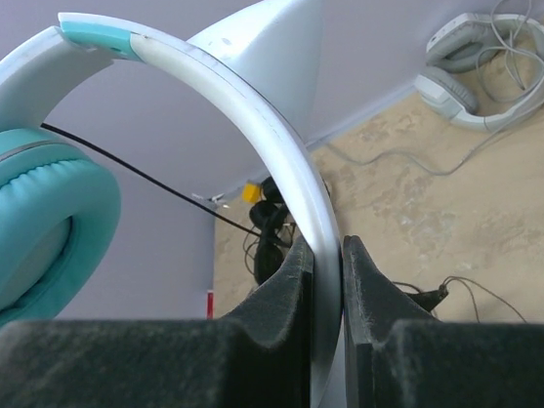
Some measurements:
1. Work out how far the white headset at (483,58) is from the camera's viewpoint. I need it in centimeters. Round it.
64 cm
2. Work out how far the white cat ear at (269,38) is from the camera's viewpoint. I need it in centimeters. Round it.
14 cm
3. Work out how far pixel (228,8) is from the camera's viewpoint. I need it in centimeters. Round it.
65 cm
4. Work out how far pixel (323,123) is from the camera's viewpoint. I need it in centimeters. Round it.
88 cm
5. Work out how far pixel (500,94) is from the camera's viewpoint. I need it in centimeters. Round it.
62 cm
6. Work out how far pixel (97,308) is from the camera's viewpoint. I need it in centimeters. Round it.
90 cm
